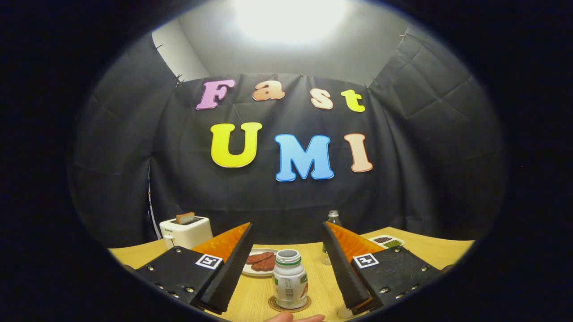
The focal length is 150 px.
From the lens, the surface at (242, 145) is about 0.800m away.
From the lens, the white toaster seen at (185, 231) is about 0.304m away.
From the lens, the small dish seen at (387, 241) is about 0.421m away.
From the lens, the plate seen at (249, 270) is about 0.308m away.
